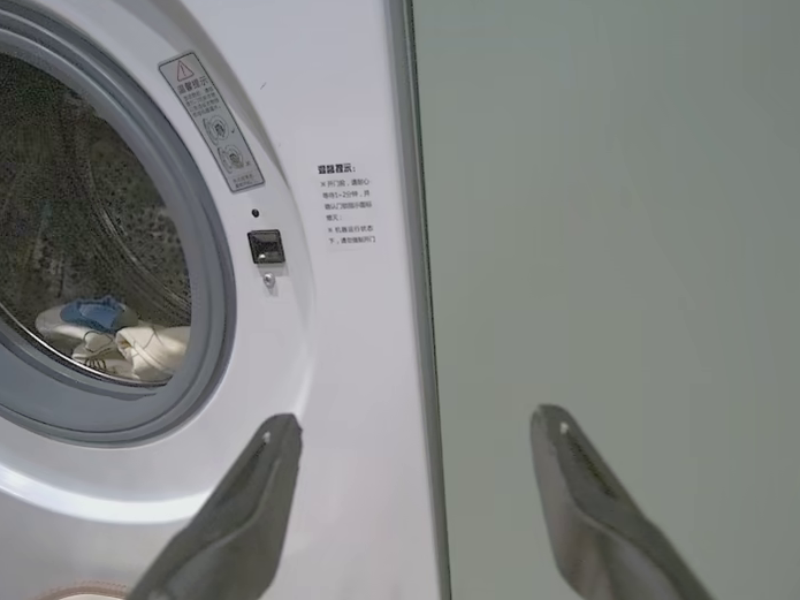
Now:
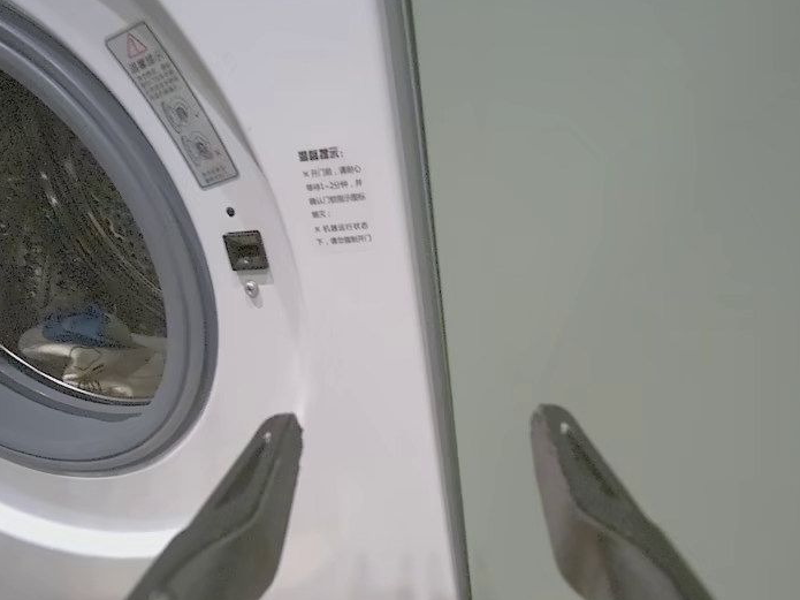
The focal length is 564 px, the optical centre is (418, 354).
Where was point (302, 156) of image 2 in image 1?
[320, 169]
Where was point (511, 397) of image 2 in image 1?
[498, 386]
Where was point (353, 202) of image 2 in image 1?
[362, 208]
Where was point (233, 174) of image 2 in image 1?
[259, 181]
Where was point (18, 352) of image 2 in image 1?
[39, 335]
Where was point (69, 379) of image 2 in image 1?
[80, 359]
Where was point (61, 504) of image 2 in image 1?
[76, 475]
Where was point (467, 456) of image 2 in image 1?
[450, 432]
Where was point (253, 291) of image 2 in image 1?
[270, 282]
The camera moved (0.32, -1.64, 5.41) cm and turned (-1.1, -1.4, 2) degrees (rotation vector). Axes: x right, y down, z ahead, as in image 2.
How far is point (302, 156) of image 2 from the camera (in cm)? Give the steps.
Same point in image 1: (320, 169)
Lens distortion: small
With the camera's turn undone = (320, 169) rotated by (1.1, 1.4, -2) degrees = (327, 161)
Disparity in x = 327 - 302 = 25 px
Pixels from centre = 327 - 418 = -91 px
Depth = (focal length * move right - pixels from centre * move ahead) / disparity = (564 * 0.32 - (-91) * 5.41) / 25 = (180.48 - (-492.31)) / 25 = 672.79 / 25 = 26.9 cm
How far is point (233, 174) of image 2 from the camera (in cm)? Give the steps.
Same point in image 1: (259, 181)
Lens distortion: small
With the camera's turn undone = (259, 181) rotated by (1.1, 1.4, -2) degrees = (267, 176)
Disparity in x = 267 - 233 = 34 px
Pixels from centre = 267 - 418 = -151 px
Depth = (focal length * move right - pixels from centre * move ahead) / disparity = (564 * 0.32 - (-151) * 5.41) / 34 = (180.48 - (-816.91)) / 34 = 997.39 / 34 = 29.3 cm
